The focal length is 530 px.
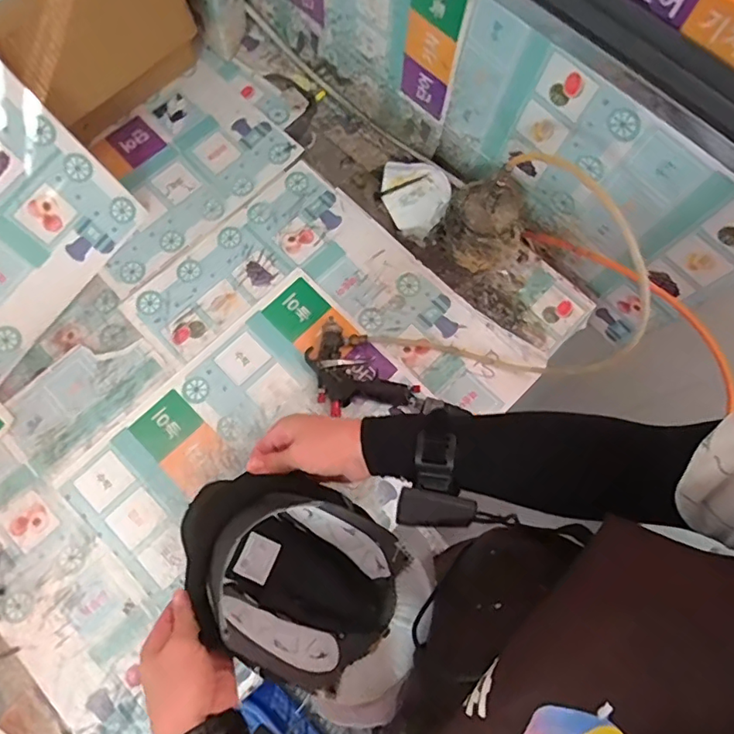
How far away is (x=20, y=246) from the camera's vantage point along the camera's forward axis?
0.77m

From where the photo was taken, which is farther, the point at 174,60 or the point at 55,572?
the point at 174,60

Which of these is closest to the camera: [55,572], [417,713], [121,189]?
[417,713]

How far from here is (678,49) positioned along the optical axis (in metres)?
0.53

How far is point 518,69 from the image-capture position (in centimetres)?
67.1

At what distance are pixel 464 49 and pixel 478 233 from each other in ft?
0.79

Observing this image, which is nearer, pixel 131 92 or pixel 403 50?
pixel 403 50

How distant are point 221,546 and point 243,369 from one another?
37.4 cm

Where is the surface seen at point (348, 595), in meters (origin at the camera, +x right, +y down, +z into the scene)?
(-0.021, 0.247, 0.577)

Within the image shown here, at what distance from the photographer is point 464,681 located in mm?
422

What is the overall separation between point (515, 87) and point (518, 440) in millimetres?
481

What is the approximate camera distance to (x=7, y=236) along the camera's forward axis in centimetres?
75.3

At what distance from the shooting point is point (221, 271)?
2.805 ft

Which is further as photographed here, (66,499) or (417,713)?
(66,499)

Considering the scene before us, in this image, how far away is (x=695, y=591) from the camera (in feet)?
0.86

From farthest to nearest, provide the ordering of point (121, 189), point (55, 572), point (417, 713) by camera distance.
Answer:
point (121, 189)
point (55, 572)
point (417, 713)

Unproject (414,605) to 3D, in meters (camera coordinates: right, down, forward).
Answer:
(0.052, 0.260, 0.582)

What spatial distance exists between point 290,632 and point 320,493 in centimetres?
13.6

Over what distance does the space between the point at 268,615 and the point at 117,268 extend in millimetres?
603

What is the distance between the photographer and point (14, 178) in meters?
0.74

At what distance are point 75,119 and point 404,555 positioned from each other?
83.9cm

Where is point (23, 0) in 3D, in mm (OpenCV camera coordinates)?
(-446, -476, 693)

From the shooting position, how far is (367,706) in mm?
540
